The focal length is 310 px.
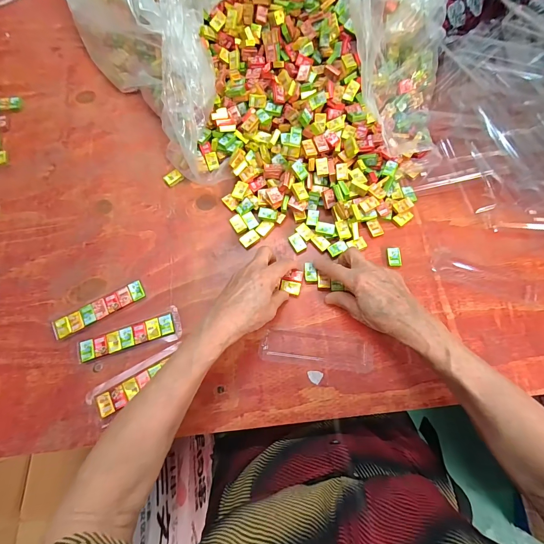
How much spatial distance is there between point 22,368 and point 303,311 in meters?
0.37

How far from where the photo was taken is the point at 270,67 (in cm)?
48.8

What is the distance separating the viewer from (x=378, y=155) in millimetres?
445

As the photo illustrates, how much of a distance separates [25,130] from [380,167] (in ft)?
1.90

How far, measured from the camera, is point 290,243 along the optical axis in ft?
1.40

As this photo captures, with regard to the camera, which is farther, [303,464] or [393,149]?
[393,149]

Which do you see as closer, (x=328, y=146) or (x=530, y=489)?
(x=530, y=489)

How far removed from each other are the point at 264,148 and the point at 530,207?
38.0cm

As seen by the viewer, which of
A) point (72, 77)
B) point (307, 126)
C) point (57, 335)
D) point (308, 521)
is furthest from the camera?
point (72, 77)

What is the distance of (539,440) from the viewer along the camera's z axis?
10.57 inches

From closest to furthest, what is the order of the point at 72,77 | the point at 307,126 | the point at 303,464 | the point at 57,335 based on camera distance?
the point at 303,464 < the point at 57,335 < the point at 307,126 < the point at 72,77

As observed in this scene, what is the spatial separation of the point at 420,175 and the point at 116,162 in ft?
1.55

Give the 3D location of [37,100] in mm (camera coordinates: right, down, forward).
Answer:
(-412, -301, 536)

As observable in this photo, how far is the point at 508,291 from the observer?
0.40 m

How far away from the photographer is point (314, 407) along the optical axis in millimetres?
364

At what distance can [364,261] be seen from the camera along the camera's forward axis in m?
0.37

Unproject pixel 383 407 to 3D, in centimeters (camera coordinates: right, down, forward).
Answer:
(13.3, 16.2, 36.4)

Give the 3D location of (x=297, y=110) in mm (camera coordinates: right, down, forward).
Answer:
(37, -239, 452)

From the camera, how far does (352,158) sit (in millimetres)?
450

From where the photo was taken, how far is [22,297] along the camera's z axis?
0.42m

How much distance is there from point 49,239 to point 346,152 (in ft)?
1.48

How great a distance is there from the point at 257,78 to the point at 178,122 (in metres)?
0.16

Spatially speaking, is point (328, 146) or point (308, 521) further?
point (328, 146)
